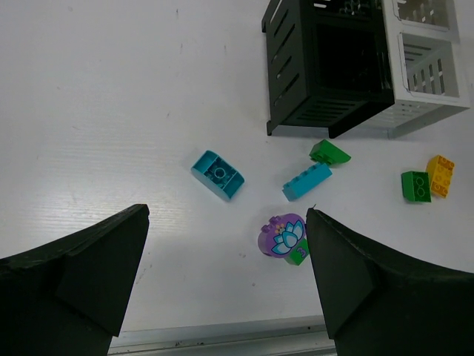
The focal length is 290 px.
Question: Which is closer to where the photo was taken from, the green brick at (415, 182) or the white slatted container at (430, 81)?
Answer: The white slatted container

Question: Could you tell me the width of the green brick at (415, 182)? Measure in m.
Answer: 0.040 m

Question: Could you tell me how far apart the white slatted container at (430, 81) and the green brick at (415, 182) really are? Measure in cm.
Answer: 14.6 cm

